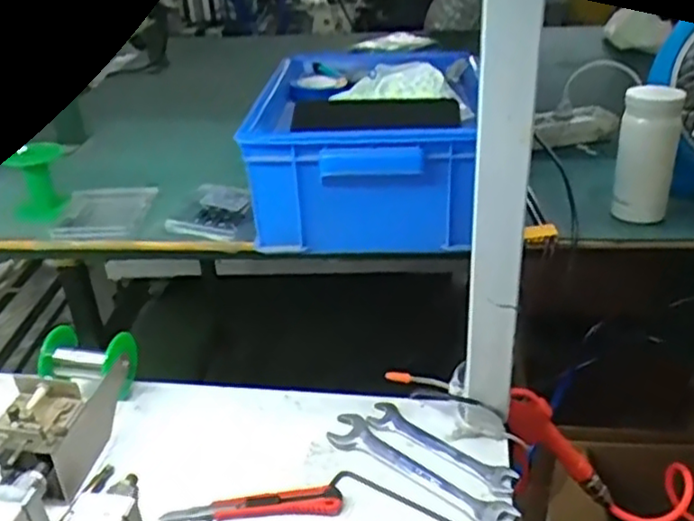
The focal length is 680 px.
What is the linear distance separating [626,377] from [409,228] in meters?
0.68

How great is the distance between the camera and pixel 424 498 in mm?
592

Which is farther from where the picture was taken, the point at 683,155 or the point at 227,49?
the point at 227,49

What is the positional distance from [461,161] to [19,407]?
1.465ft

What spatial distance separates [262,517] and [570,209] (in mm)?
440

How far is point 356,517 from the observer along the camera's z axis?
1.884 ft

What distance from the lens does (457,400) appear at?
0.65m

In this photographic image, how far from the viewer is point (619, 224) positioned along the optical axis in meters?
0.74

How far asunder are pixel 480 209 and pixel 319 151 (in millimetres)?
164

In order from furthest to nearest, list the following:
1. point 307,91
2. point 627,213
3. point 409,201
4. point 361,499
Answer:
point 307,91 > point 627,213 > point 409,201 > point 361,499

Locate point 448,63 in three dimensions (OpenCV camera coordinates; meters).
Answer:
(0.130, -0.252, 0.867)

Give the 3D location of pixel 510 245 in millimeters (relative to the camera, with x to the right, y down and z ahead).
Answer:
(133, -12, 550)

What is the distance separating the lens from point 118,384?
68.4cm

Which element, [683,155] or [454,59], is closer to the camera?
[683,155]

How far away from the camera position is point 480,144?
516 millimetres

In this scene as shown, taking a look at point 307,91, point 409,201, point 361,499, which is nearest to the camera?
point 361,499

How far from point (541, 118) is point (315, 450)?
1.975 feet

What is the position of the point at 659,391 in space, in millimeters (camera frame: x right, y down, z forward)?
(530, 222, 1150)

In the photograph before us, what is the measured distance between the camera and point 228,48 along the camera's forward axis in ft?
6.01

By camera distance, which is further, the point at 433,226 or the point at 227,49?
the point at 227,49

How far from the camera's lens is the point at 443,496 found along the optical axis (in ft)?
1.94

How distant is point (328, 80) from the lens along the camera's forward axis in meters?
0.83

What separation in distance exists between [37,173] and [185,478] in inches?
15.67
